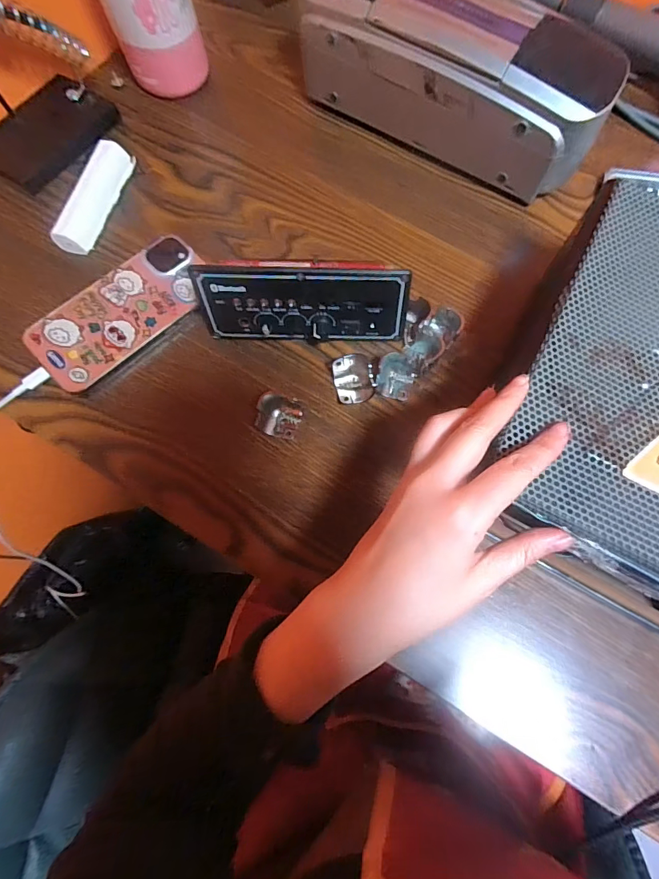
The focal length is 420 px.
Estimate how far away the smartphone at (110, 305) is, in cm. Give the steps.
Opposite edges: (43, 368), (196, 255)
True span across the view ≈ 14.8 cm
Apparent span = √((196 − 43)² + (368 − 255)²) = 190 px
Distance from the camera = focal length × true span ÷ apparent span = 420 × 14.8 ÷ 190 = 32.7 cm
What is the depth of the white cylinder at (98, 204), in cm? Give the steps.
Opposite edges: (121, 147), (64, 252)
True span across the view ≈ 10.1 cm
Apparent span = √((121 − 64)² + (252 − 147)²) = 119 px
Distance from the camera = focal length × true span ÷ apparent span = 420 × 10.1 ÷ 119 = 35.6 cm
